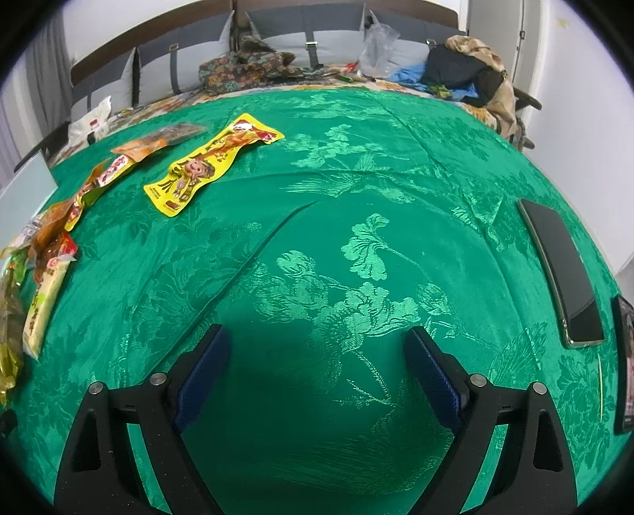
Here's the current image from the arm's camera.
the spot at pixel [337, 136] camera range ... 0.26m
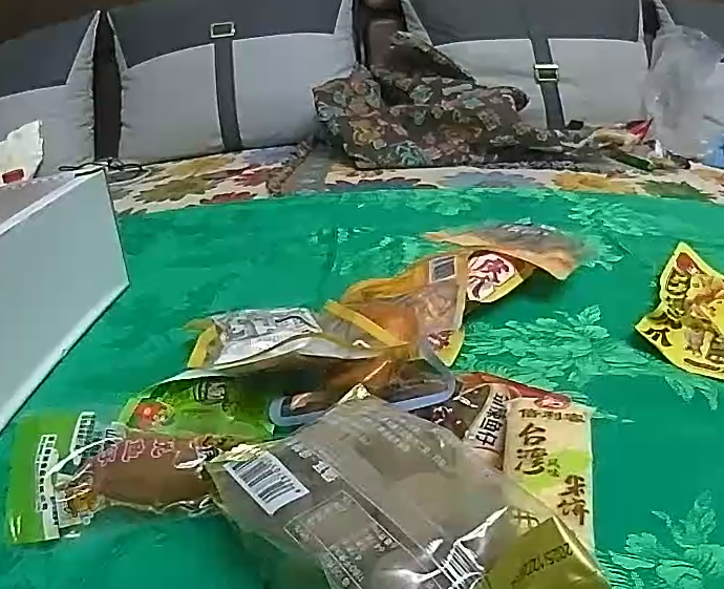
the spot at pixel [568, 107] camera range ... 1.35m
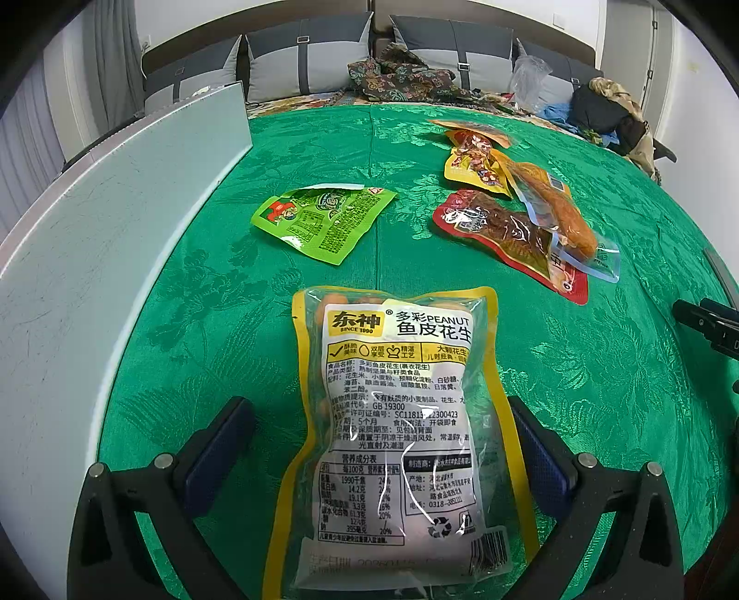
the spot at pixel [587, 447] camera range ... 0.10m
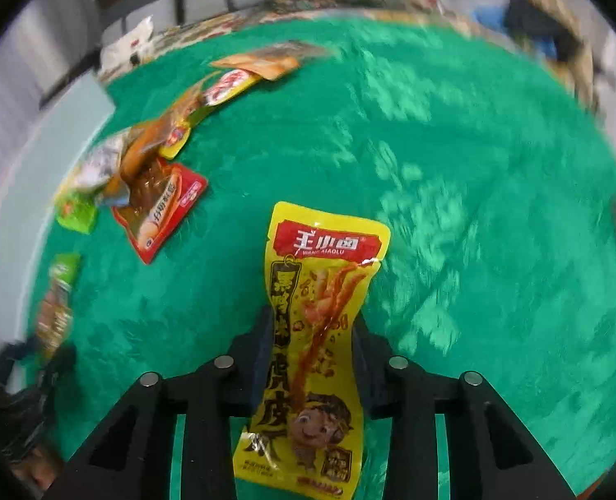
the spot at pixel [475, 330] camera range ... 0.12m
